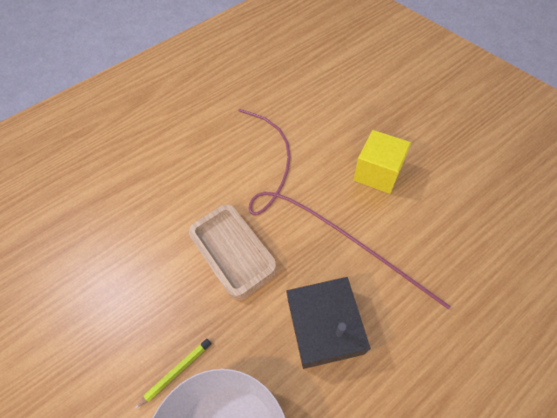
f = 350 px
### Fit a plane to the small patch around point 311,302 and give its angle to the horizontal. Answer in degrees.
0

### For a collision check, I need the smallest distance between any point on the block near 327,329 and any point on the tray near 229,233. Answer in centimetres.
3

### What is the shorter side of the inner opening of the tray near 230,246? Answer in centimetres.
5

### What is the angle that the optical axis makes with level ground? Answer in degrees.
60

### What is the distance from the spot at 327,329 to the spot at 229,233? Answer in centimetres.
16

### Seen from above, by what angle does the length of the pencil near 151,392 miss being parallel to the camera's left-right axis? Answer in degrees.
42

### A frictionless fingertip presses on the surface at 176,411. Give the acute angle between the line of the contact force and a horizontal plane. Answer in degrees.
17

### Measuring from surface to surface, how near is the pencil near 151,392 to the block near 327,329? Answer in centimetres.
8

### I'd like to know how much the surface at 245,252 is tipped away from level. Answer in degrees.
0

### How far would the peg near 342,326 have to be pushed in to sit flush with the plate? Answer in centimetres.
3

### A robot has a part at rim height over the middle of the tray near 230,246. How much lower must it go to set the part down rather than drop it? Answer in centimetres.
1

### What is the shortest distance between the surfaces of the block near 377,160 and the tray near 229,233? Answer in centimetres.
14

